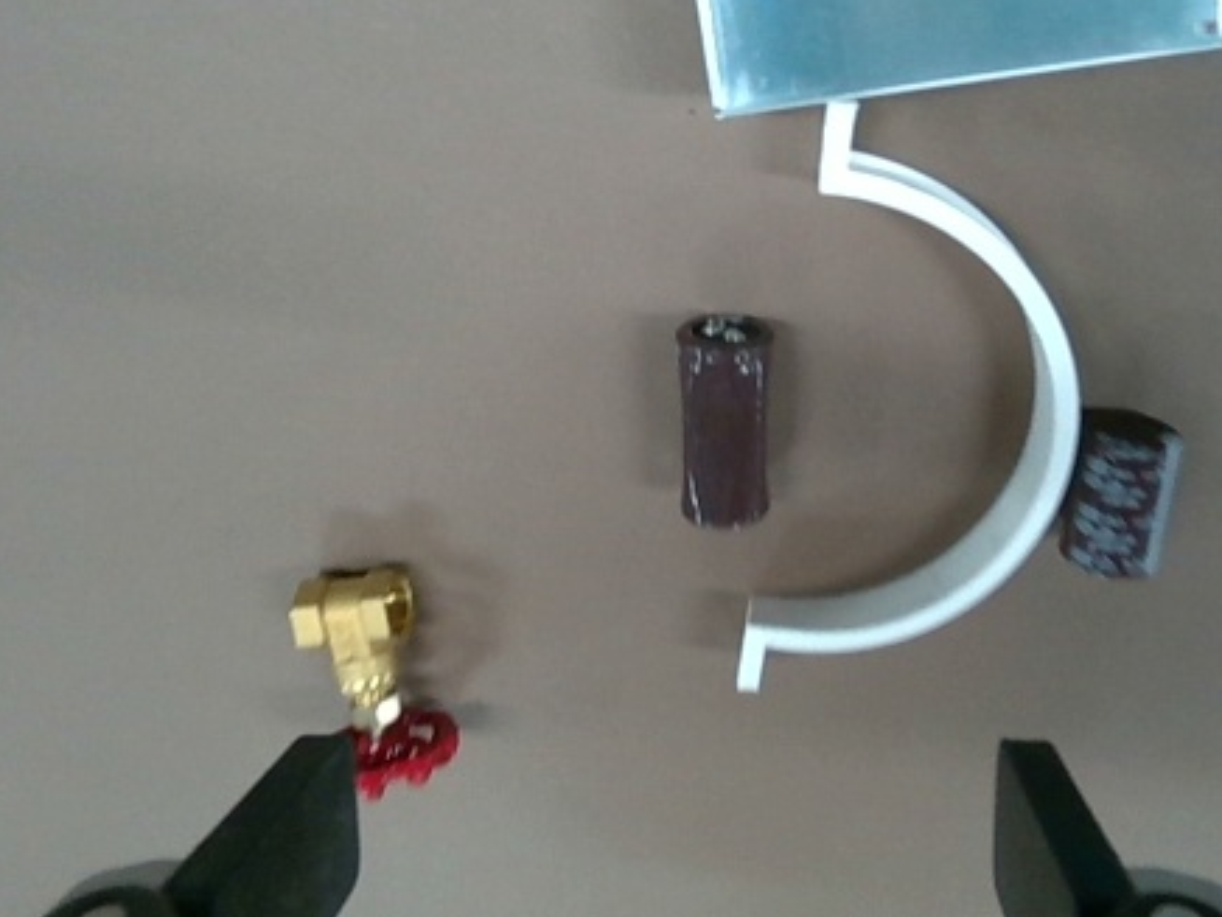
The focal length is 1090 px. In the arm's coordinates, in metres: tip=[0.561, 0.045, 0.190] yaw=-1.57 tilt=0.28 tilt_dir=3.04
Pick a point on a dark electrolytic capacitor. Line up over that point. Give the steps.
Dark electrolytic capacitor: at (724, 349)
Going straight down, the gripper lands at: (723, 391)
Gap right in the image ≈ 0.000 m
Gap up in the image ≈ 0.013 m
Image right, in the arm's axes = (cos(yaw), sin(yaw)) = (cos(-1.57), sin(-1.57)) = (0.001, -1.000)
Image up, in the arm's axes = (-sin(yaw), cos(yaw)) = (1.000, 0.001)
Move = gap right × image right + gap up × image up = 0.000 × (0.001, -1.000) + 0.013 × (1.000, 0.001) = (0.013, 0.000) m
Target = tip + move = (0.561, 0.045) + (0.013, 0.000) = (0.574, 0.045) m
Length of the move = √(0.013² + 0.000²) = 0.013 m
Already lined up (within 0.02 m)? 0.013 < 0.02, so yes
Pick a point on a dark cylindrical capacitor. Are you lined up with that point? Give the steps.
Dark cylindrical capacitor: at (1130, 452)
Going straight down, the gripper lands at: (723, 391)
Gap right in the image ≈ 0.122 m
Gap up in the image ≈ -0.021 m
Image right, in the arm's axes = (cos(yaw), sin(yaw)) = (cos(-1.57), sin(-1.57)) = (0.001, -1.000)
Image up, in the arm's axes = (-sin(yaw), cos(yaw)) = (1.000, 0.001)
Move = gap right × image right + gap up × image up = 0.122 × (0.001, -1.000) + (-0.021) × (1.000, 0.001) = (-0.021, -0.122) m
Target = tip + move = (0.561, 0.045) + (-0.021, -0.122) = (0.540, -0.077) m
Length of the move = √((-0.021)² + (-0.122)²) = 0.124 m
Lined up (within 0.02 m)? 0.124 ≥ 0.02, so no
